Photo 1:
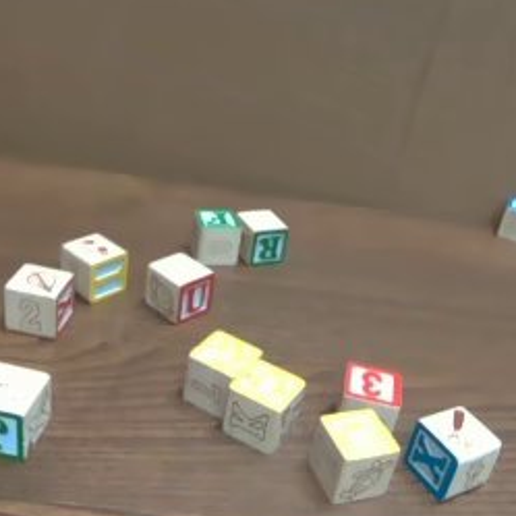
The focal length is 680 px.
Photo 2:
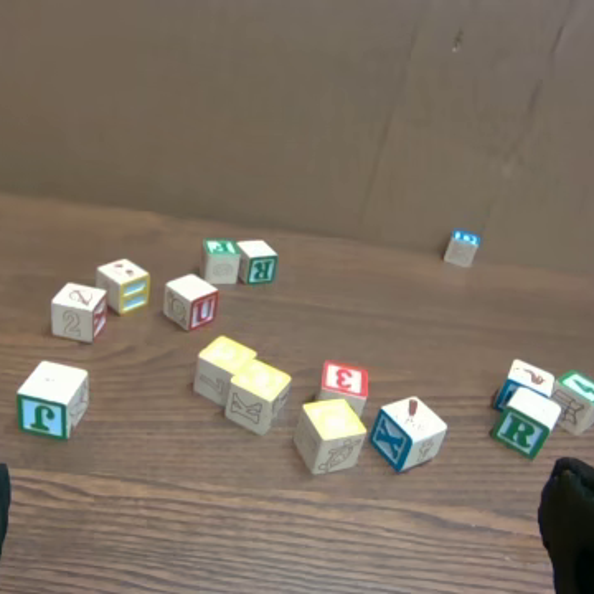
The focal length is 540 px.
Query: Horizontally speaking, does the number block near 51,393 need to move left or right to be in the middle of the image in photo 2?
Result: Right
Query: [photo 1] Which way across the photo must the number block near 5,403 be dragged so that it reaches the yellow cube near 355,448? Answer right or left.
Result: Right
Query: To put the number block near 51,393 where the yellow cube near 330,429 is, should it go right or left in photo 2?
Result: Right
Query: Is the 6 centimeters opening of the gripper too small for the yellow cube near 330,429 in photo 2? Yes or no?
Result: No
